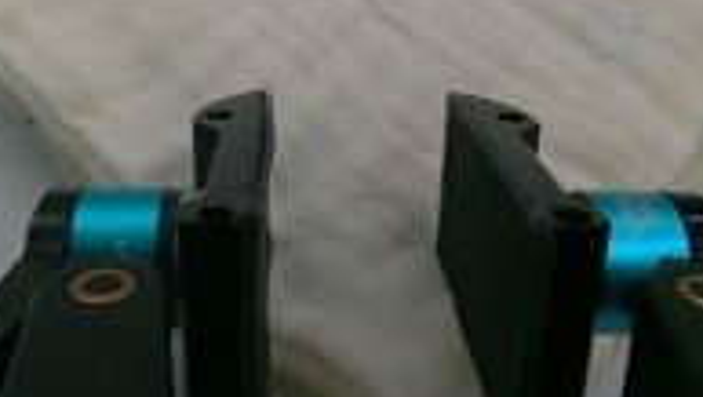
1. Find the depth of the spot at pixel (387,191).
10.1 cm
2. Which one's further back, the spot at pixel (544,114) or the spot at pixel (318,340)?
the spot at pixel (544,114)
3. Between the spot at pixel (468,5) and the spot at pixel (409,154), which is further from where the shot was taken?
the spot at pixel (468,5)
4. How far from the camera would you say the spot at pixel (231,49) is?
12.4 cm
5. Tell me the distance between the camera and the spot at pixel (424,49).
13.2 cm
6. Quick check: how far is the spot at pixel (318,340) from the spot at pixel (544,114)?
5.7 cm
